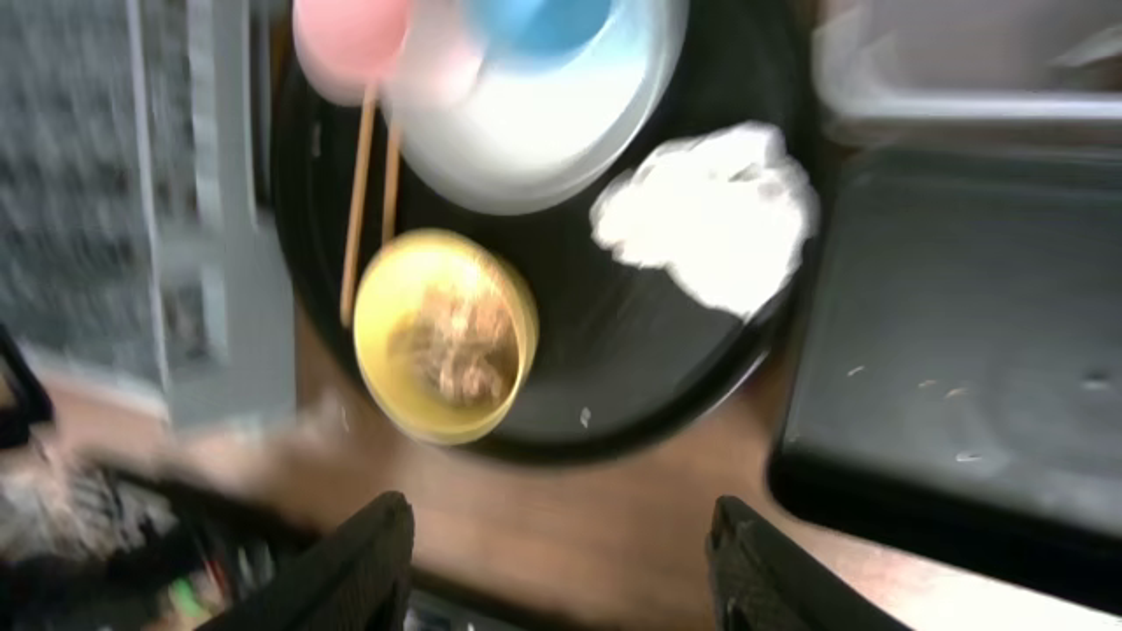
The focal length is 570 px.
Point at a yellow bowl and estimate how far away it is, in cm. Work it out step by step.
Position in the image: (430, 256)
Opposite edges: (395, 424), (482, 249)
Size in the image = sqrt((482 - 395)^2 + (424 - 249)^2) = 195 px
True size: about 12.3 cm
Distance = focal length * true size / size in the image = 570 * 12.3 / 195 = 36.0 cm
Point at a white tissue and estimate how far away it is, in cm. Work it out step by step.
Position in the image: (707, 216)
Opposite edges: (640, 165), (799, 248)
Size in the image = sqrt((799 - 640)^2 + (248 - 165)^2) = 179 px
True size: about 9.2 cm
Distance = focal length * true size / size in the image = 570 * 9.2 / 179 = 29.3 cm
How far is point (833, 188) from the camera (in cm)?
28.4
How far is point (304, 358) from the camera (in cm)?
45.2
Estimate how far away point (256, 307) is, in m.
0.41
